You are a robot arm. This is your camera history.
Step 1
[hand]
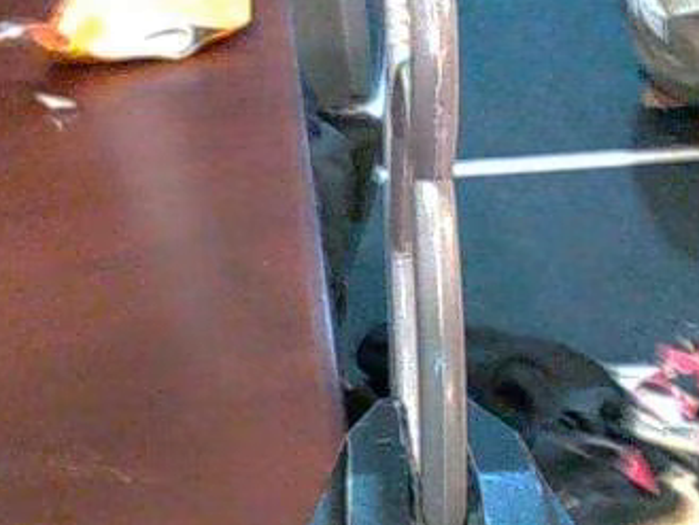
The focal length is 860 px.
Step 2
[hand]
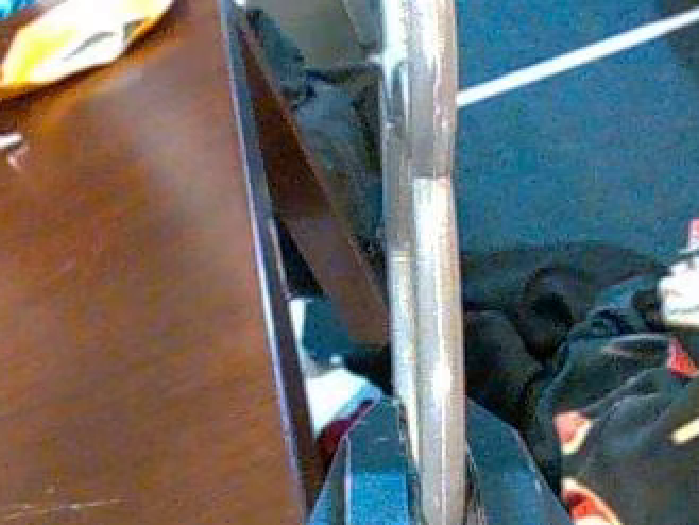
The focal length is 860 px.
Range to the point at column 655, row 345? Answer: 39.7 cm.
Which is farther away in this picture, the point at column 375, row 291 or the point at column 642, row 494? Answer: The point at column 375, row 291.
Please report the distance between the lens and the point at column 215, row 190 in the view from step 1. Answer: 37.2 cm.
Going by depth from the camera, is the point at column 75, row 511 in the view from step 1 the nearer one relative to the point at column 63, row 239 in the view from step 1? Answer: Yep.
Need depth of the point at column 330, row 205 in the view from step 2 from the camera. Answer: 74.6 cm.
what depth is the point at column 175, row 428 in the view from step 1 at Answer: 25.5 cm.
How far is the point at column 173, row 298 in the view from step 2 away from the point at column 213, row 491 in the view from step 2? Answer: 9.0 cm.
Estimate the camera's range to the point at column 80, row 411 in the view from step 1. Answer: 26.6 cm.
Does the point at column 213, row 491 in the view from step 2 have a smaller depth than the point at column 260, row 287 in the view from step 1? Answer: Yep.
